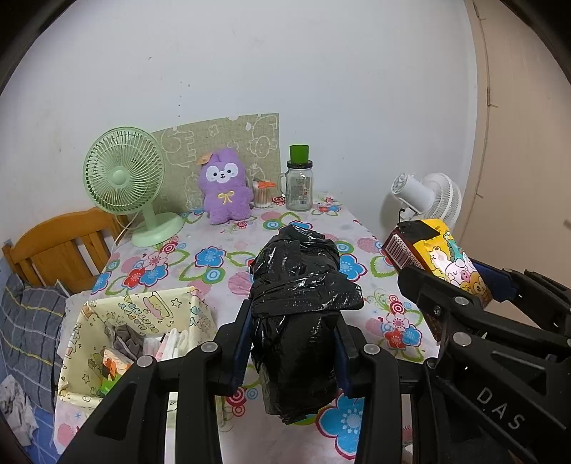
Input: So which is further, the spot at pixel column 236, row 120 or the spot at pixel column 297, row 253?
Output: spot at pixel column 236, row 120
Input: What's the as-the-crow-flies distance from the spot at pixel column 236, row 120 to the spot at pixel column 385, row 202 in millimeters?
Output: 681
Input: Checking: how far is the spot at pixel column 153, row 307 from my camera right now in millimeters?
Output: 245
